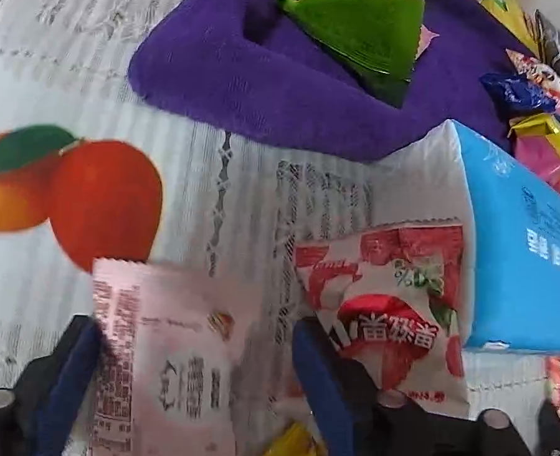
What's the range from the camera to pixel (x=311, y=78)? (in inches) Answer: about 5.4 in
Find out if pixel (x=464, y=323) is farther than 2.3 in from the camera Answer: yes
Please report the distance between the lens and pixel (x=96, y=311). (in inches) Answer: about 4.3 in
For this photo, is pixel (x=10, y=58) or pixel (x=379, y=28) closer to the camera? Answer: pixel (x=10, y=58)
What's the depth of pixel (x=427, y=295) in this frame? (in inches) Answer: about 4.6 in
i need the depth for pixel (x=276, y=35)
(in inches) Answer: about 7.1 in
